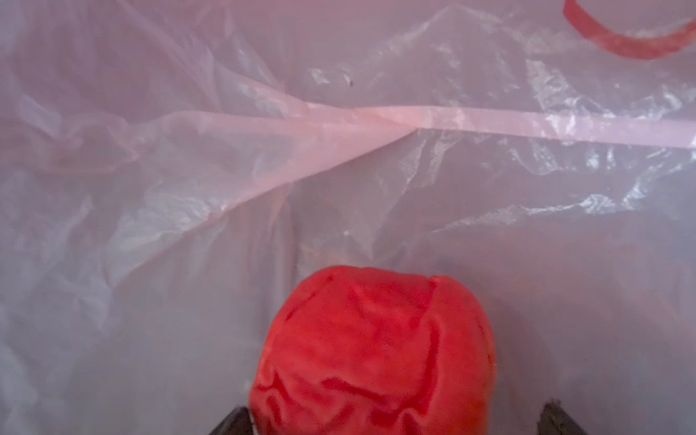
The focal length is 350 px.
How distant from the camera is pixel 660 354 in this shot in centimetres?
11.0

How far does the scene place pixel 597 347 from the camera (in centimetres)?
11.8

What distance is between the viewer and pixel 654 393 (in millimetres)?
106

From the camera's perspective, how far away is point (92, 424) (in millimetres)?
176

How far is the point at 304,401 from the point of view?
0.292 feet

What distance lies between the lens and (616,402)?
10.9cm

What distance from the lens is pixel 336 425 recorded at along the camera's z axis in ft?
0.277

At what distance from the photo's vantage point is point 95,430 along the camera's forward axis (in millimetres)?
174
